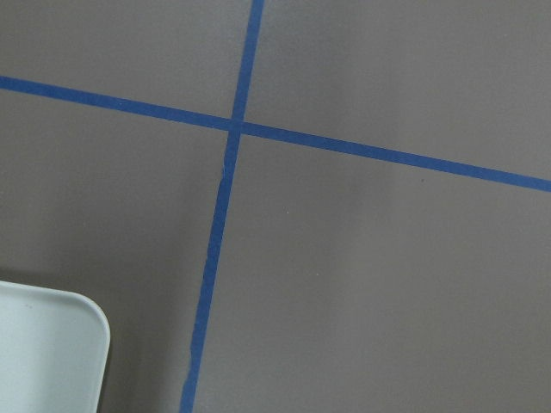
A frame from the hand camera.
* **pixel x=61, y=278 depth (from camera):** 12.0 inches
* **pixel x=219, y=206 depth (from camera):** 12.6 inches
* **pixel x=97, y=291 depth (from camera):** 12.1 inches
* **pixel x=74, y=231 depth (from camera):** 12.1 inches
* **pixel x=67, y=370 depth (from camera):** 11.7 inches
* **pixel x=371, y=243 depth (from camera):** 13.1 inches
* **estimated depth of pixel x=376, y=197:** 13.2 inches
* **range pixel x=74, y=231 to pixel x=371, y=243:** 9.4 inches
